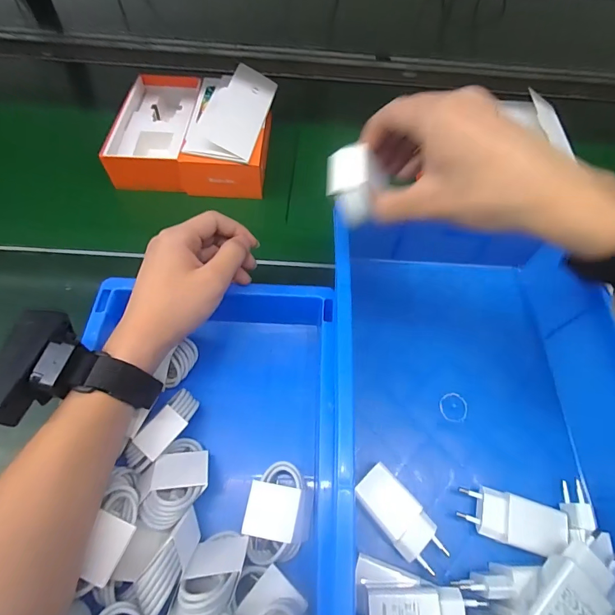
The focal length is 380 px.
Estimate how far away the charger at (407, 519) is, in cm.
29.7
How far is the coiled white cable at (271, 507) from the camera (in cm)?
29.4
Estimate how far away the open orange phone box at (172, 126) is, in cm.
52.9
